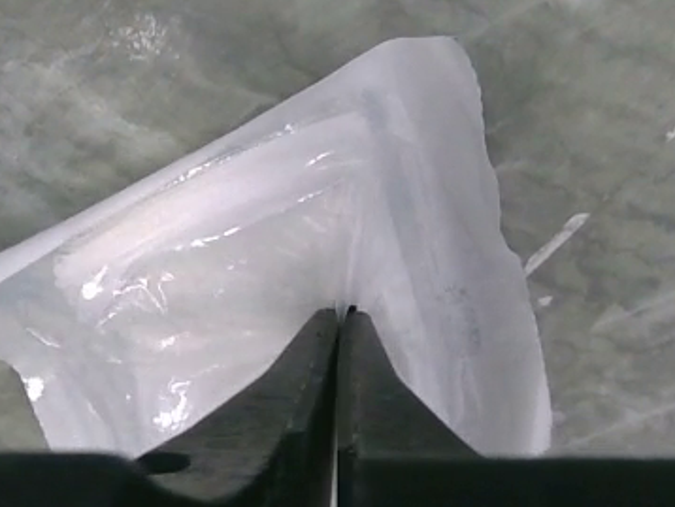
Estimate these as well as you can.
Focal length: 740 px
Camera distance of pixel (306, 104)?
14.2 centimeters.
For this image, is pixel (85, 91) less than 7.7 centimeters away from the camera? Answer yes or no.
No.
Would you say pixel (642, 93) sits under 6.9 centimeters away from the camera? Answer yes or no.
No.
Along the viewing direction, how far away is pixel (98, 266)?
15.6 centimeters.
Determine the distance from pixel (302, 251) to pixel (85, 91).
5.2 centimeters.
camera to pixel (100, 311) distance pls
16.1 centimeters.
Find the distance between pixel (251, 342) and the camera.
16.4 centimeters.
